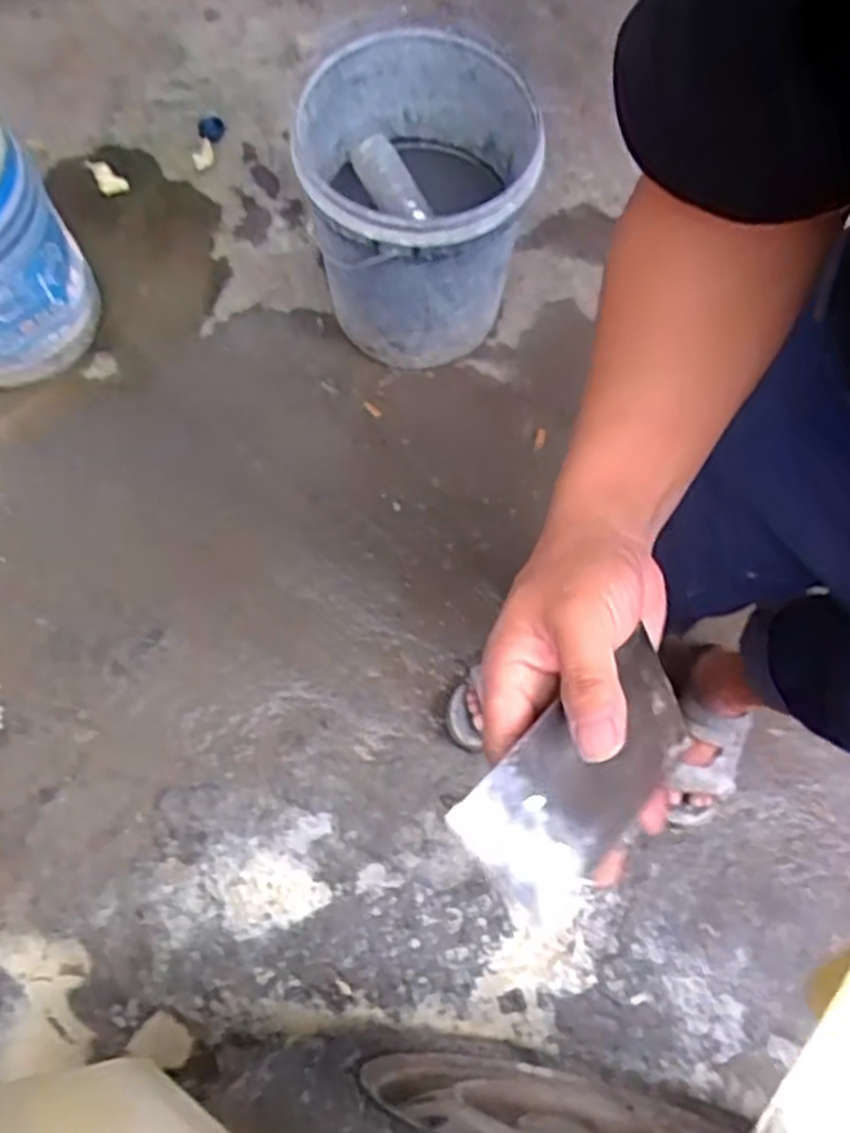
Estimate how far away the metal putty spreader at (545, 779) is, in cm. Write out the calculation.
Edges: (670, 682), (485, 875)
Real size ≈ 11.3 cm
Size in the image = √((670 − 485)² + (875 − 682)²) = 267 px
Focal length ≈ 870 px
Depth = focal length × real size ÷ size in the image = 870 × 11.3 ÷ 267 = 36.8 cm
